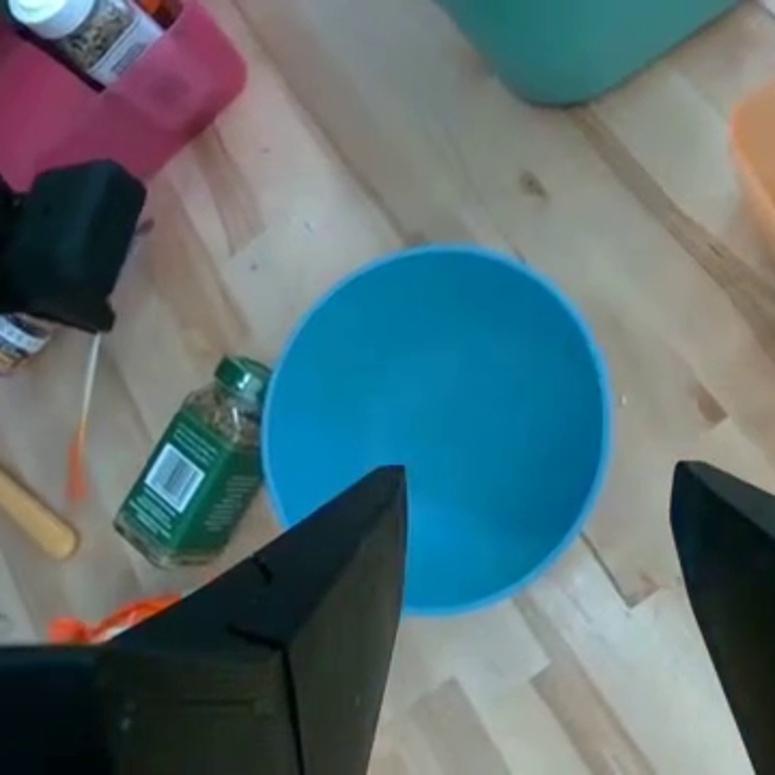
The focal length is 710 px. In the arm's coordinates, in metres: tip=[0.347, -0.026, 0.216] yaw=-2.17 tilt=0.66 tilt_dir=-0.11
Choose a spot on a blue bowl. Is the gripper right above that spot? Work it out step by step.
Blue bowl: pixel (438, 420)
Going straight down, the gripper lands at: (682, 523)
Gap right in the picture ~ -0.113 m
Gap up in the picture ~ 0.050 m
Picture right, in the arm's axes = (cos(yaw), sin(yaw)) = (cos(-2.17), sin(-2.17)) = (-0.564, -0.826)
Picture up, in the arm's axes = (-sin(yaw), cos(yaw)) = (0.826, -0.564)
Move = gap right * picture right + gap up * picture up = -0.113 * (-0.564, -0.826) + 0.050 * (0.826, -0.564) = (0.105, 0.065) m
Target = tip + move = (0.347, -0.026) + (0.105, 0.065) = (0.452, 0.039) m
Distance to move = sqrt(0.105**2 + 0.065**2) = 0.123 m
Lined up (within 0.02 m)? 0.123 >= 0.02, so no
